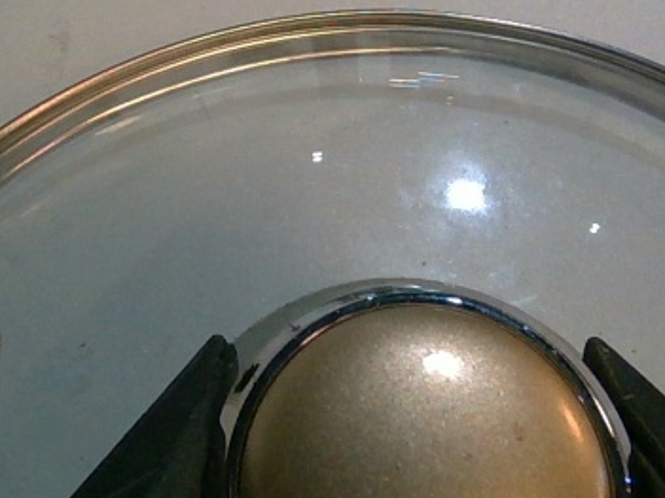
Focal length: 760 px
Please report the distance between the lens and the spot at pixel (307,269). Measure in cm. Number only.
16.1
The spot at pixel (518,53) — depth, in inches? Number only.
6.9
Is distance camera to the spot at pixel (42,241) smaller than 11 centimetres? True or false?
False
